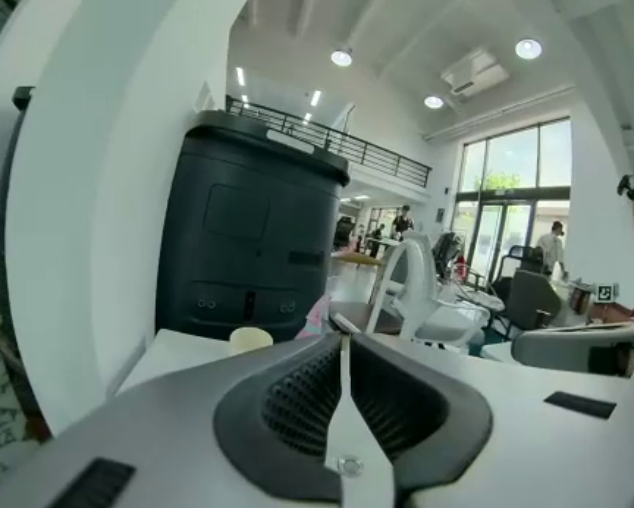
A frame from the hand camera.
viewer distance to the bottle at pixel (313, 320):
0.4 metres.
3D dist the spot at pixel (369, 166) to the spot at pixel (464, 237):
3.3 metres.
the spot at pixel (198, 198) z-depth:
0.5 metres.
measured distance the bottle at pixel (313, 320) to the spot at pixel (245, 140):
0.4 metres.
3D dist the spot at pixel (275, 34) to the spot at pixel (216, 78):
3.8 metres.
